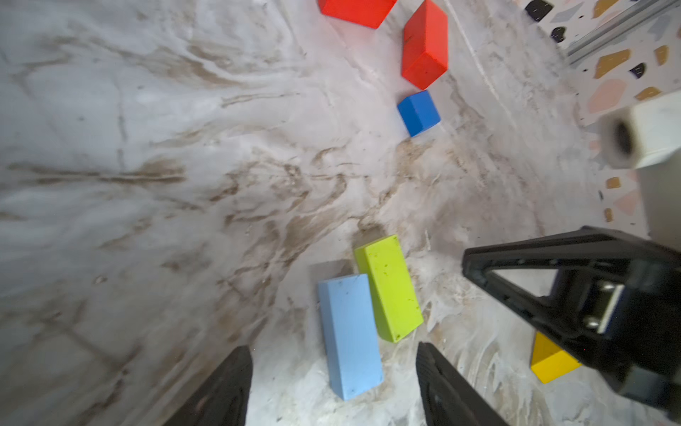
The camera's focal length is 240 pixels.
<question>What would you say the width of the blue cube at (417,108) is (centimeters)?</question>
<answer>It's about 3 centimeters across.</answer>
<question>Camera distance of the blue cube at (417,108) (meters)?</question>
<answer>That's 0.21 meters.</answer>
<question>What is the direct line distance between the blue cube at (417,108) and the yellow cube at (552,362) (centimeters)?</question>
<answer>About 27 centimeters apart.</answer>
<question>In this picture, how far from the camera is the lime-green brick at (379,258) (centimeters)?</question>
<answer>The camera is 16 centimeters from the lime-green brick at (379,258).</answer>
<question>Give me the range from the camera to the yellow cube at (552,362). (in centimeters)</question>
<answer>Roughly 24 centimeters.</answer>
